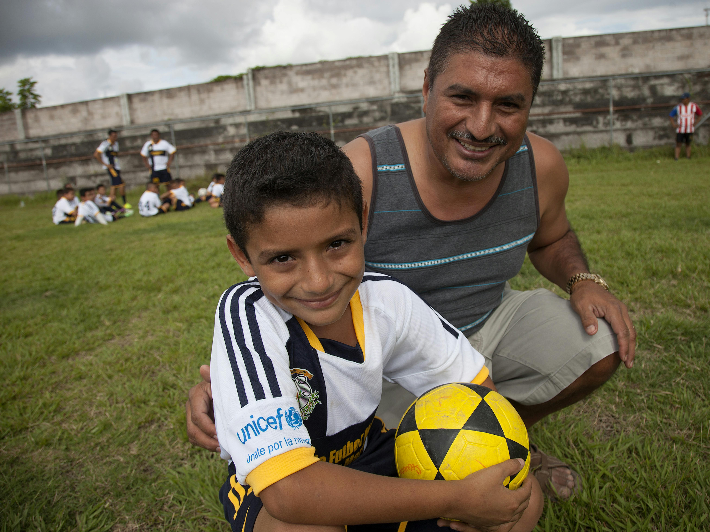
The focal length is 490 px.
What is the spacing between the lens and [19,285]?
548 centimetres

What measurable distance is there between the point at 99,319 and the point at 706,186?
8410mm

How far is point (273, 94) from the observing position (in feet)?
61.1

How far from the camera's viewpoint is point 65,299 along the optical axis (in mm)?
4817

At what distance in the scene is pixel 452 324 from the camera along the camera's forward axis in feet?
6.64

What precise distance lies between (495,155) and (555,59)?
16.8m

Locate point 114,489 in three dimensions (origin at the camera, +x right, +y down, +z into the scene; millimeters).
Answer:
(-1032, 961, 2170)

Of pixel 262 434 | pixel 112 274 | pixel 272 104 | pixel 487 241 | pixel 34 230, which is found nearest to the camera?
pixel 262 434

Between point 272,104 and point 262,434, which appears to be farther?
point 272,104

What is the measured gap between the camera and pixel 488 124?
1864 millimetres

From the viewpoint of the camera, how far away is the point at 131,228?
9344 mm

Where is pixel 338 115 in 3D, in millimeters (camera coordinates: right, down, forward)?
(-532, -5042, 16511)

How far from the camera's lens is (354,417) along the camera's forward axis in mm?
1622

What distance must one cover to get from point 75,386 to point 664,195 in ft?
24.9

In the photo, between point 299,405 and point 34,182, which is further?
point 34,182

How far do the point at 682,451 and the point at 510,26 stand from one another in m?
1.83

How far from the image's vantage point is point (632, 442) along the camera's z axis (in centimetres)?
204

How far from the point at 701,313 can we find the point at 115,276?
17.9 ft

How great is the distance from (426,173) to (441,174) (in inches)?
2.8

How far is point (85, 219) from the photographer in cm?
1088

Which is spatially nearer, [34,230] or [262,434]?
[262,434]

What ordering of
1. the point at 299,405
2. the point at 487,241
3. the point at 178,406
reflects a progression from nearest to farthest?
the point at 299,405 < the point at 487,241 < the point at 178,406

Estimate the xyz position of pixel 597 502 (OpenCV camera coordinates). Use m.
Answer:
(0.90, 0.87, 1.78)
